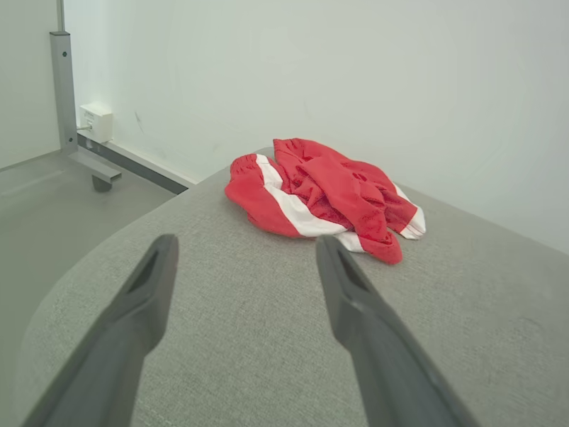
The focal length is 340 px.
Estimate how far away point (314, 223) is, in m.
0.34
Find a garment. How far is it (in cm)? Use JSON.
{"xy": [312, 193], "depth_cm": 34.7}
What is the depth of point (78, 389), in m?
0.06
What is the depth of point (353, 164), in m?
0.48
